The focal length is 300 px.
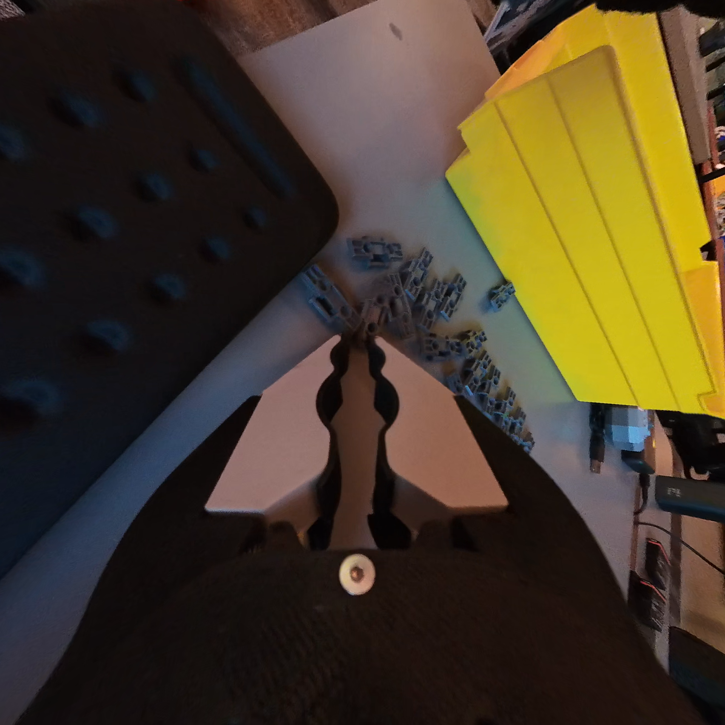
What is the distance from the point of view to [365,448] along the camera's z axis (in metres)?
0.157

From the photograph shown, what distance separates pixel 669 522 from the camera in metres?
0.483

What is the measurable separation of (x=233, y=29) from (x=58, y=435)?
1.342 metres

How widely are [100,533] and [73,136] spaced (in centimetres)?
11.6

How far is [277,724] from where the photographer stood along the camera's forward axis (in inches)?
1.45

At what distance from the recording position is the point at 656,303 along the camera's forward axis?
20.4 centimetres

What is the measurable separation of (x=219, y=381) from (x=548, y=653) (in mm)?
117

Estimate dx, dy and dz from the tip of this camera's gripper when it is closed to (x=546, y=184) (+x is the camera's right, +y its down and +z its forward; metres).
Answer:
(0.116, -0.098, 0.036)

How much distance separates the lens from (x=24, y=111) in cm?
7.9

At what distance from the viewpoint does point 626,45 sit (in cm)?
25.6

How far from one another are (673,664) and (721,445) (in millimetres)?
1827

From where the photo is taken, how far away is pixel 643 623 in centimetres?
36.4

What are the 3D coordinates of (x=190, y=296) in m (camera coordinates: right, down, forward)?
(-0.055, -0.021, 0.098)

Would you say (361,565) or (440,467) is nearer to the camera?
(361,565)

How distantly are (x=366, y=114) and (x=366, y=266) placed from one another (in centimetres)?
9.8

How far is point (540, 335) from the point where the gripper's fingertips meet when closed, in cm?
21.1

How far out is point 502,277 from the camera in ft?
0.856

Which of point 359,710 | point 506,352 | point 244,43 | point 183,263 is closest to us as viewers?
point 359,710

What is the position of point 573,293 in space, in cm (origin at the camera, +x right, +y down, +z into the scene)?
(16.1, -5.3, 23.2)

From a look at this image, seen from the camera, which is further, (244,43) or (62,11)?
(244,43)

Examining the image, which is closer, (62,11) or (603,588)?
(603,588)

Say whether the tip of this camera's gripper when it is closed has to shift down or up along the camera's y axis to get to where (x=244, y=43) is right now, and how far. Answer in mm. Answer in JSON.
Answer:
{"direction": "up", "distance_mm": 951}

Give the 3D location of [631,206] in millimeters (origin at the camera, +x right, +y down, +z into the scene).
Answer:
(153, -89, 173)

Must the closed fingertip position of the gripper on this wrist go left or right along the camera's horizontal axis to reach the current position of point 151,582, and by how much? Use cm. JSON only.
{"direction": "left", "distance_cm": 3.5}

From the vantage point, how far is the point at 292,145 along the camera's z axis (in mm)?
127

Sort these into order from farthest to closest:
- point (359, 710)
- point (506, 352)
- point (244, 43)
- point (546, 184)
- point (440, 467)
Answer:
1. point (244, 43)
2. point (506, 352)
3. point (546, 184)
4. point (440, 467)
5. point (359, 710)

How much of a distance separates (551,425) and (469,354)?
0.149 metres
